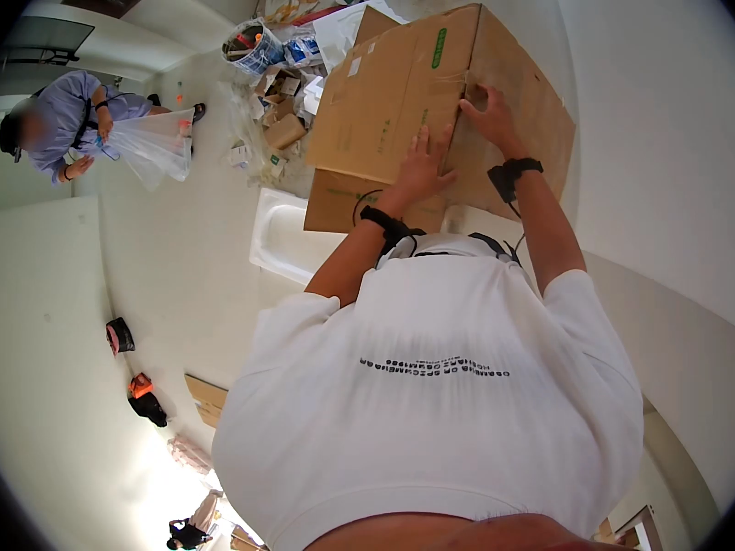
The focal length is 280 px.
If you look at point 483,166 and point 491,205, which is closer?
point 483,166

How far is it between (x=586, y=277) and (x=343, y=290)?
349 millimetres

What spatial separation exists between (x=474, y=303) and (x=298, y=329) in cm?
22.4

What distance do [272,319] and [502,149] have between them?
46.0cm

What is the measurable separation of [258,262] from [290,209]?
0.381m

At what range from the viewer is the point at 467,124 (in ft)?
1.579

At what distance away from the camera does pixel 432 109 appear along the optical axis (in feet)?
1.667

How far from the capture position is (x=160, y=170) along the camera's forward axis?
1146mm

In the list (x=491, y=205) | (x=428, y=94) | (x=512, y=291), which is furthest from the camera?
(x=491, y=205)

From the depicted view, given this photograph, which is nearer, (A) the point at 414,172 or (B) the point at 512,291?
(B) the point at 512,291

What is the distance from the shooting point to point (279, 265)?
1623 millimetres

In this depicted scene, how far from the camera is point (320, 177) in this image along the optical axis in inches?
37.83

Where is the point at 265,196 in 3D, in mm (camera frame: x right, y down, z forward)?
(-572, -434, 1456)

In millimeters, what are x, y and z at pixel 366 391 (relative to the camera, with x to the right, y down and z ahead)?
(-2, 103, 236)

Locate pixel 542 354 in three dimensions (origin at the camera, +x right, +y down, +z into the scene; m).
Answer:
(0.175, 0.082, 0.238)

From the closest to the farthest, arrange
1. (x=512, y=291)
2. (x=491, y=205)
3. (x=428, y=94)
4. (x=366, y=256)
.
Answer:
1. (x=512, y=291)
2. (x=366, y=256)
3. (x=428, y=94)
4. (x=491, y=205)

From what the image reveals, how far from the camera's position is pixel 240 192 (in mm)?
1595

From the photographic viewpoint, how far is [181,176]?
1.207 metres

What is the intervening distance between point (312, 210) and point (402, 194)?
607 millimetres

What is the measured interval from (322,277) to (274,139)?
1272 mm

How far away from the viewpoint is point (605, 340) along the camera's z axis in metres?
0.212

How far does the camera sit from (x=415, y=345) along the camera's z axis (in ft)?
0.948
